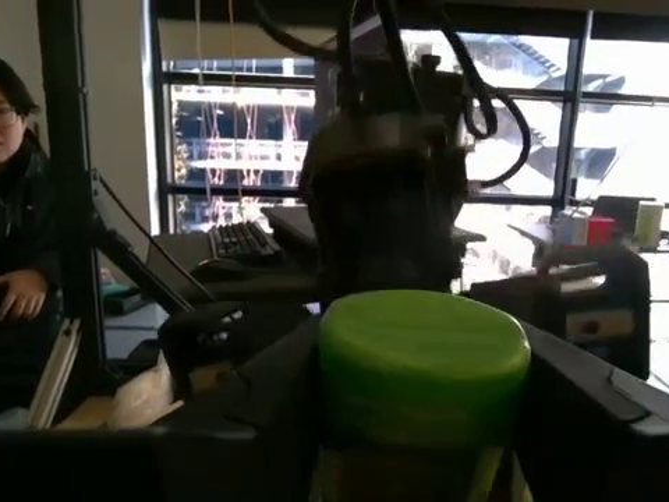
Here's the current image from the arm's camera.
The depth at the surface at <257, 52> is 303 centimetres.
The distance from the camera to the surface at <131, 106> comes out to 295 centimetres.
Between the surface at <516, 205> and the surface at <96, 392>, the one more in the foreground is the surface at <96, 392>.
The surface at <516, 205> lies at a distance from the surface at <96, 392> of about 330 centimetres.
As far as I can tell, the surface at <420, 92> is 22 centimetres from the camera.
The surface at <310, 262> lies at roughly 102 centimetres from the camera.
